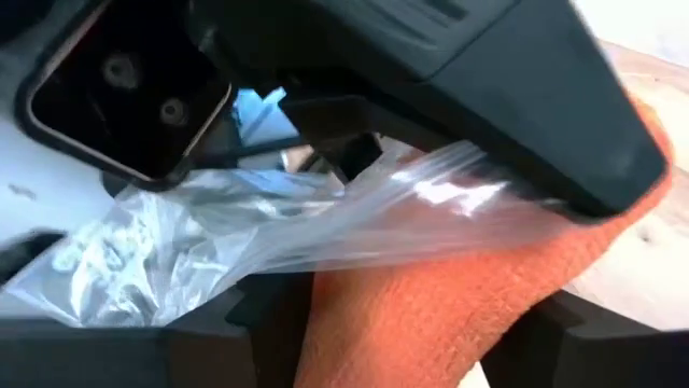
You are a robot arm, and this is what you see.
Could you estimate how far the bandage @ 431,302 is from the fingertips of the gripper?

3.6 cm.

